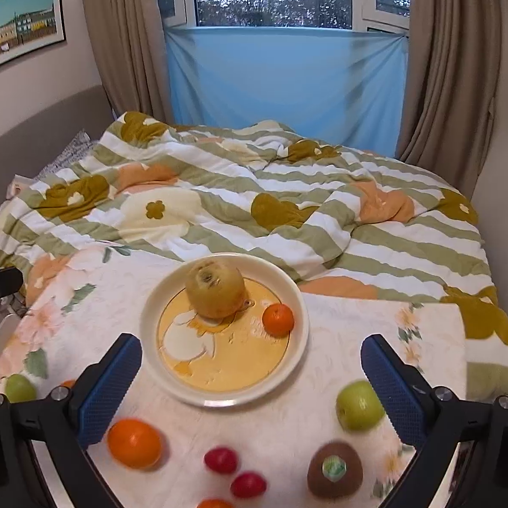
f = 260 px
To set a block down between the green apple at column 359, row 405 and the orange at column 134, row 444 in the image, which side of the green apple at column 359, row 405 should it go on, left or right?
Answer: Left.
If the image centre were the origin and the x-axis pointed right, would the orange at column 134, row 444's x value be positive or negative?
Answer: Negative.
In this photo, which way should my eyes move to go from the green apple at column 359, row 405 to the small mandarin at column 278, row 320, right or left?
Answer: Left.
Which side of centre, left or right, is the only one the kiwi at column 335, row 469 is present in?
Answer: Right.
